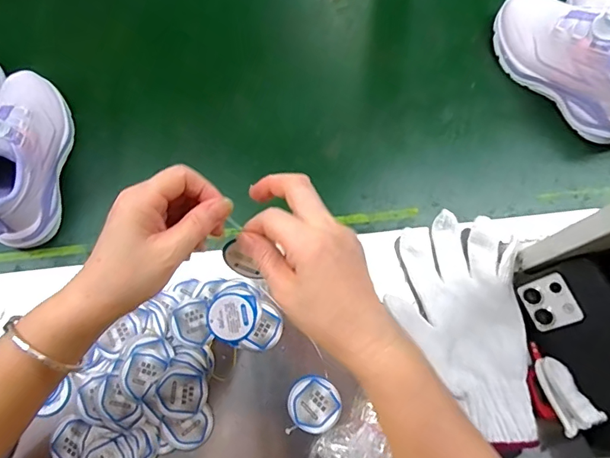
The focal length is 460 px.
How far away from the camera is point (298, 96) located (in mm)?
570

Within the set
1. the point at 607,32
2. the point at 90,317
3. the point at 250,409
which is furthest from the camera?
the point at 250,409

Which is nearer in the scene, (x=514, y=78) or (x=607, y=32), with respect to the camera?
(x=607, y=32)

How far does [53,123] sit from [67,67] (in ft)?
0.326

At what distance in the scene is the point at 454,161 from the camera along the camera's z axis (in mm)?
561

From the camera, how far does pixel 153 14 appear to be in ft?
1.852

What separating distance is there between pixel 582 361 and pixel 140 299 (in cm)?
38.6

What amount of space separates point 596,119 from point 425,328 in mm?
313

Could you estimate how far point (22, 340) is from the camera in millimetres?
282

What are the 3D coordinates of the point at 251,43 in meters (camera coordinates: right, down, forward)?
(-0.071, -0.232, 0.581)

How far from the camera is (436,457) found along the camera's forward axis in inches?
11.05

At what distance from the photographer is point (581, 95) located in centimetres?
55.0

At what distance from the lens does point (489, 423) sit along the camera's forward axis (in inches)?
16.42

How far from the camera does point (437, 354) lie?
44.0cm

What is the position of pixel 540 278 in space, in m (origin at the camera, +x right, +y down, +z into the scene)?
(0.218, 0.048, 0.455)

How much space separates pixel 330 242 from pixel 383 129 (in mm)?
308

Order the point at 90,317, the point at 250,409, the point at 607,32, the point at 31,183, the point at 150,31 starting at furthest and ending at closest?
the point at 250,409 → the point at 150,31 → the point at 607,32 → the point at 31,183 → the point at 90,317

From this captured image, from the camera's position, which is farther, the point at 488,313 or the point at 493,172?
the point at 493,172

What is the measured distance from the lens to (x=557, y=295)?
44.4cm

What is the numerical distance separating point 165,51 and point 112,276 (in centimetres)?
36.8

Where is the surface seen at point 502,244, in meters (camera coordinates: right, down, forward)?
(0.197, 0.017, 0.487)

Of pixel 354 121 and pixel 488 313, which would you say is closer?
pixel 488 313

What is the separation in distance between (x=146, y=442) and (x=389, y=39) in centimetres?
53.7
